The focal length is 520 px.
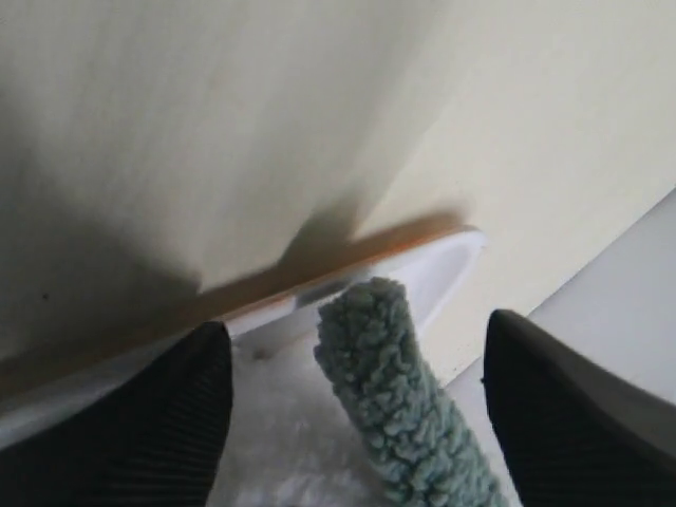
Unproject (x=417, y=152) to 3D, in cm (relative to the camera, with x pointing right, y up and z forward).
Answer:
(2.0, 2.0, 13.2)

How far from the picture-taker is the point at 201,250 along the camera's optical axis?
112mm

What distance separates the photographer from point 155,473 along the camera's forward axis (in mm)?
71

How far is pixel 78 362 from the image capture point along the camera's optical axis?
4.62 inches

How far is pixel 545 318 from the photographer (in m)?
0.47

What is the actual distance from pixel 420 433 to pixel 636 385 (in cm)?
38.0

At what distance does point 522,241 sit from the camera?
0.846 feet

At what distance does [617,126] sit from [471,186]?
0.08 metres

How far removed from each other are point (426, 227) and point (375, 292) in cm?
5.1

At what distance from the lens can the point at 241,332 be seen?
131 mm

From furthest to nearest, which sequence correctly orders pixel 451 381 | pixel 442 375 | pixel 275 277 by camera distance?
pixel 451 381
pixel 442 375
pixel 275 277

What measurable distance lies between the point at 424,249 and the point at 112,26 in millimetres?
119

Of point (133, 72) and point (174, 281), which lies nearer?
point (133, 72)

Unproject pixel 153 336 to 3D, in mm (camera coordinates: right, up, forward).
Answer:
(-44, -25, 127)

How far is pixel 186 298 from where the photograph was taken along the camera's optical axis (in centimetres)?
12.3

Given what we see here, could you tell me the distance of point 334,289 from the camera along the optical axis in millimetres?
148

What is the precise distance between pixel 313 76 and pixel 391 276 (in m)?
0.10

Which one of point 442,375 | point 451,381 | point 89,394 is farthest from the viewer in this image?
point 451,381

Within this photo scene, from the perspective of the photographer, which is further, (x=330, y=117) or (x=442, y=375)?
(x=442, y=375)

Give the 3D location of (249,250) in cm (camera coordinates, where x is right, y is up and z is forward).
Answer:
(-2.1, -0.4, 12.3)

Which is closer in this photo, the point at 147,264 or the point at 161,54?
the point at 161,54

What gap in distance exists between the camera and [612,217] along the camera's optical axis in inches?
13.12
